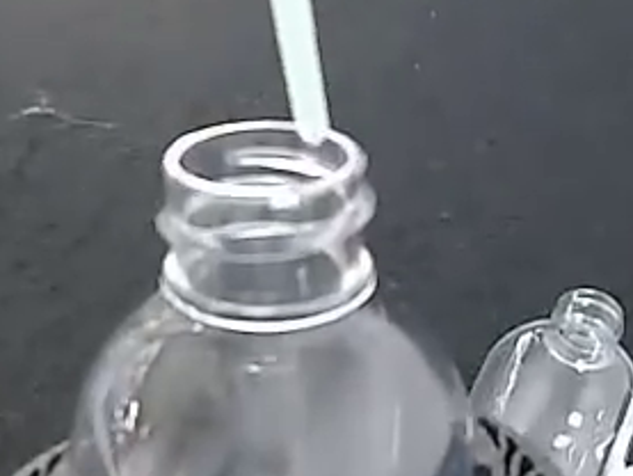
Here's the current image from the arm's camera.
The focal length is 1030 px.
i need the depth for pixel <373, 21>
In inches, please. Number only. 17.3
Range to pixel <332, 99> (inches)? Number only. 15.8
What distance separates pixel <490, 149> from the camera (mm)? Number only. 372
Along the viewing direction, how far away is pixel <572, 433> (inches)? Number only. 9.9
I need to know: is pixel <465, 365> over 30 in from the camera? nope
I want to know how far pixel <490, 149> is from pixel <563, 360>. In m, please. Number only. 0.126
